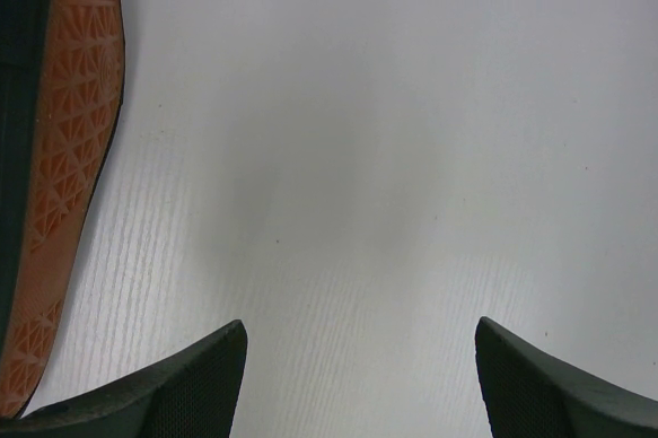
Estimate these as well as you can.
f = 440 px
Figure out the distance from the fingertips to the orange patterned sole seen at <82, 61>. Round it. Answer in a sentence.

From the end effector fingertips to the orange patterned sole seen at <82, 61> it is 16 centimetres.

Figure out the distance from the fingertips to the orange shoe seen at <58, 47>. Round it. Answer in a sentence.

From the end effector fingertips to the orange shoe seen at <58, 47> it is 16 centimetres.

